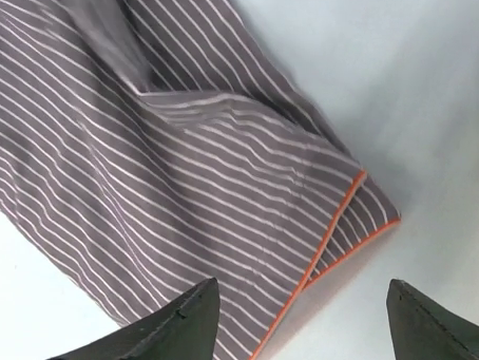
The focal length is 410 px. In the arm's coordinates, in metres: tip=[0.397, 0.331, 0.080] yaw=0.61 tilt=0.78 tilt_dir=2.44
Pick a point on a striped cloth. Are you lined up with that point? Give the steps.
Striped cloth: at (138, 137)
Where the gripper would land if lowered vertically: (324, 258)
Offset right in the image: about -0.095 m
Offset up in the image: about 0.061 m
Image right, in the arm's axes = (cos(yaw), sin(yaw)) = (cos(0.61), sin(0.61)) = (0.820, 0.573)
Image up, in the arm's axes = (-sin(yaw), cos(yaw)) = (-0.573, 0.820)
Move = offset right * image right + offset up * image up = -0.095 * (0.820, 0.573) + 0.061 * (-0.573, 0.820) = (-0.113, -0.004) m
Target = tip + move = (0.397, 0.331) + (-0.113, -0.004) = (0.284, 0.327) m
Length of the move = sqrt((-0.113)^2 + (-0.004)^2) = 0.113 m
Lined up (within 0.02 m)? 0.113 >= 0.02, so no
